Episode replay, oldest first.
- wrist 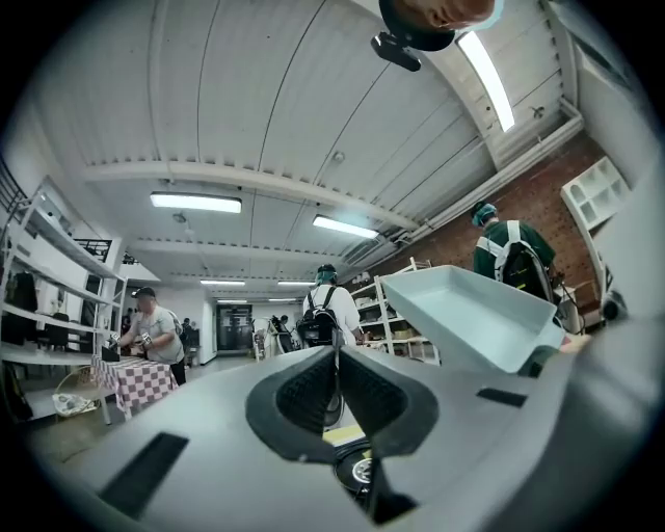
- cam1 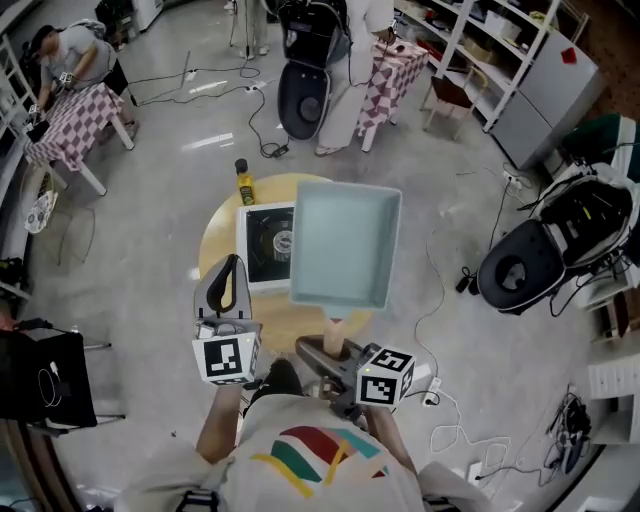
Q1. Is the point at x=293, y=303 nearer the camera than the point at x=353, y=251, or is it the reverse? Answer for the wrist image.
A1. The point at x=353, y=251

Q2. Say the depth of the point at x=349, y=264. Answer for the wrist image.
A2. 14.3 feet

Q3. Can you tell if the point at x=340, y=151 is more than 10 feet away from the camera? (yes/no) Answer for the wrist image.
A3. No

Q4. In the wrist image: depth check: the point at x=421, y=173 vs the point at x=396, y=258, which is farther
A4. The point at x=396, y=258

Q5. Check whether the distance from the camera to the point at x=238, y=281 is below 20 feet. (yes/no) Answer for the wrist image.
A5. Yes

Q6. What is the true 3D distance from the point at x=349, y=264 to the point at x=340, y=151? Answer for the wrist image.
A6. 10.0 feet

